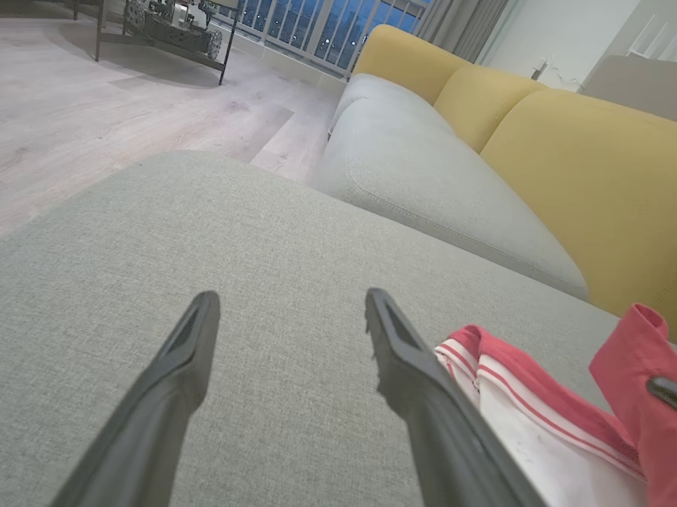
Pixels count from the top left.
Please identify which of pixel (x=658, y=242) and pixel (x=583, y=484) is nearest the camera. Pixel (x=583, y=484), it seems.
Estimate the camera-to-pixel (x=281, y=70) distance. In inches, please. 138.1 in.
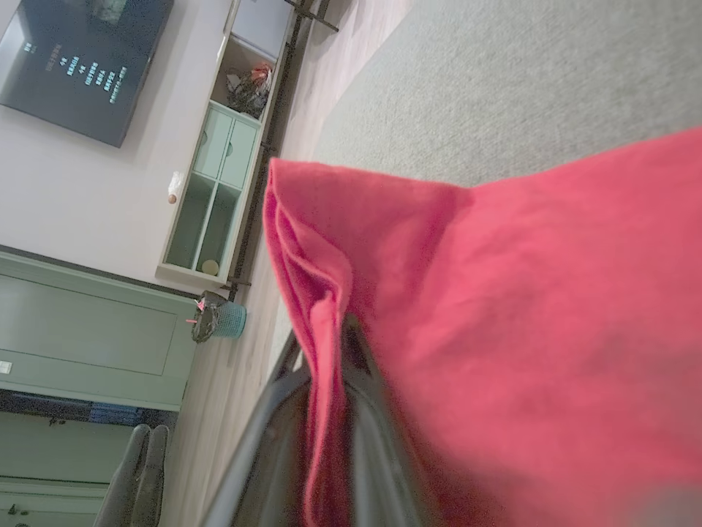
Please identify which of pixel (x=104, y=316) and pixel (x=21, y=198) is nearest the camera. Pixel (x=21, y=198), it seems.
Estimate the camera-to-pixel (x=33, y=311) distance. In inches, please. 82.5 in.
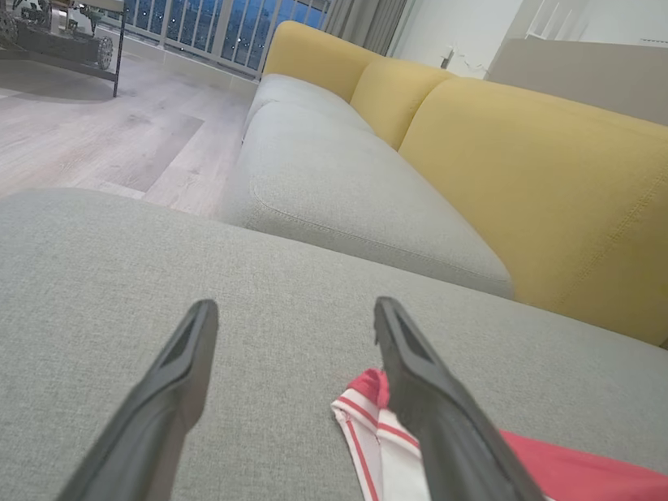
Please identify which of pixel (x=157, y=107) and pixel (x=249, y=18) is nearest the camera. Pixel (x=157, y=107), it seems.
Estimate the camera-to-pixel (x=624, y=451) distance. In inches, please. 13.1 in.
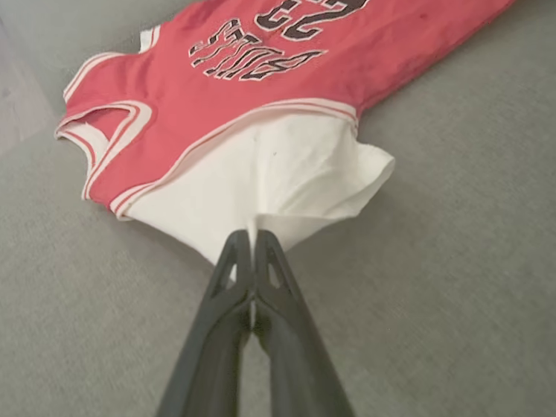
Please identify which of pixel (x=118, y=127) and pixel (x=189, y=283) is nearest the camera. Pixel (x=189, y=283), it seems.
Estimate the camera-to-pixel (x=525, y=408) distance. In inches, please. 6.3 in.
